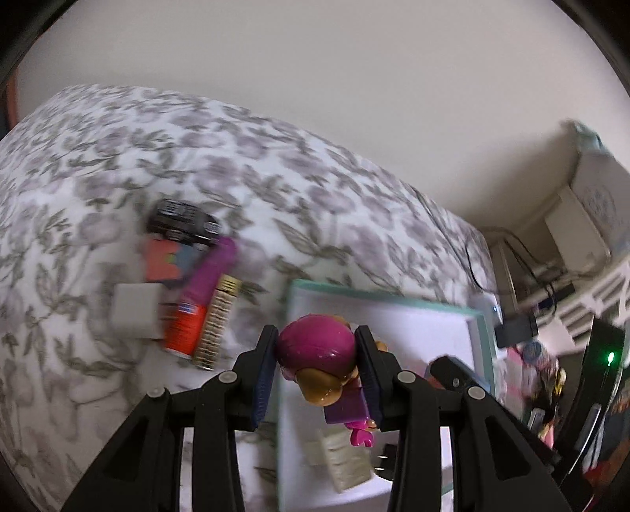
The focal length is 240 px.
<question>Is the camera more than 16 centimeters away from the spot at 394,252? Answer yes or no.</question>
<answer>yes</answer>
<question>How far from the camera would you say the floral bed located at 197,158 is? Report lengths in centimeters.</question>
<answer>26.9 centimeters</answer>
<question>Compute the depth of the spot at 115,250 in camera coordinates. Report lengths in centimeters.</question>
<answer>17.9 centimeters</answer>
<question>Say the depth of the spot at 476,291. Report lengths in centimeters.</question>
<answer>36.3 centimeters</answer>
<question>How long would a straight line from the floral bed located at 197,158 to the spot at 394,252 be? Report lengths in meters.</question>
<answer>0.295 meters</answer>
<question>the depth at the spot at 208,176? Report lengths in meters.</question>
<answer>0.261 meters</answer>
